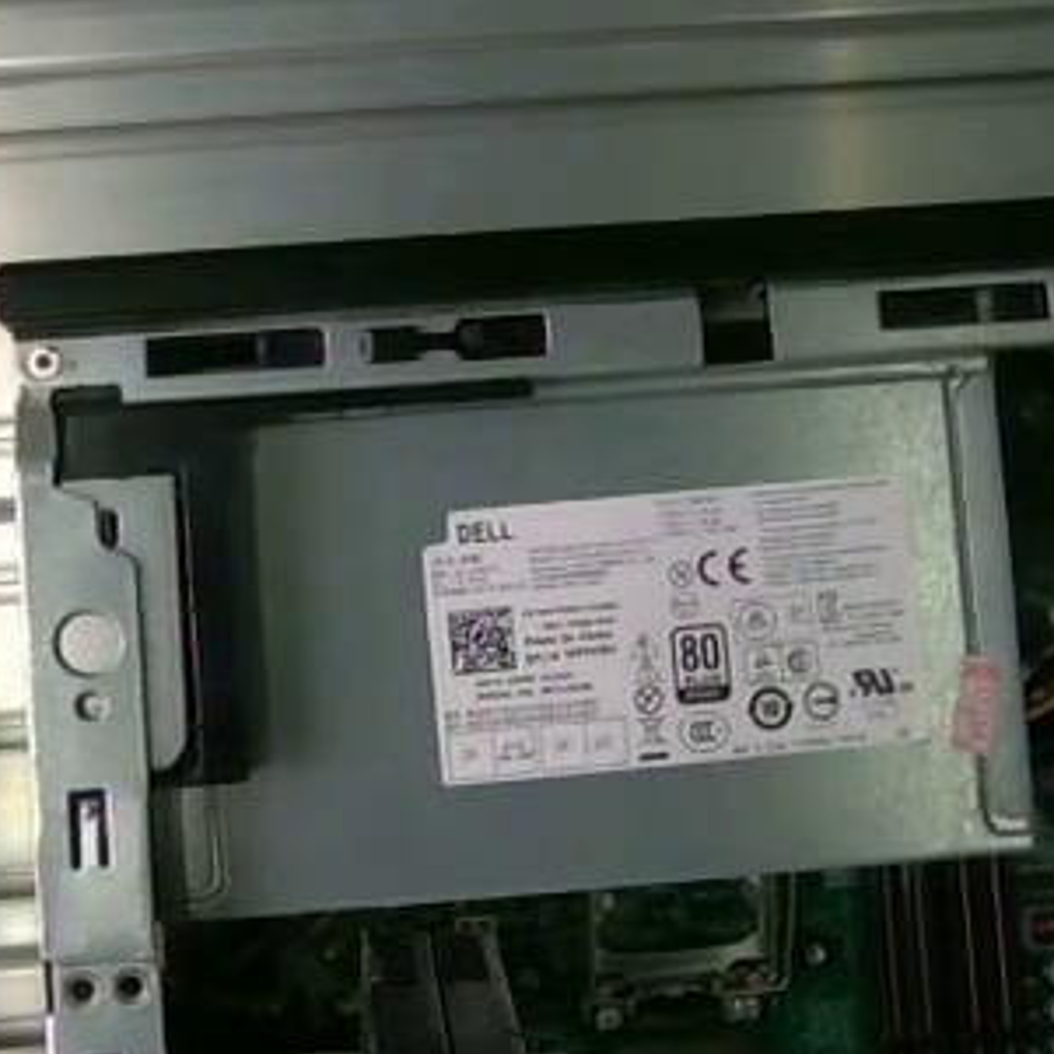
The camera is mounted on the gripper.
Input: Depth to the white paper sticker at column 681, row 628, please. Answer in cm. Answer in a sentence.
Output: From the lens, the white paper sticker at column 681, row 628 is about 21.7 cm away.
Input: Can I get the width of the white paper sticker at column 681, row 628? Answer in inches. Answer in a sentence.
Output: The width of the white paper sticker at column 681, row 628 is 1.7 in.
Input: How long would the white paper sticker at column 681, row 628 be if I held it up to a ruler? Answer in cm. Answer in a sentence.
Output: The physical length of the white paper sticker at column 681, row 628 comes to roughly 7.6 cm.
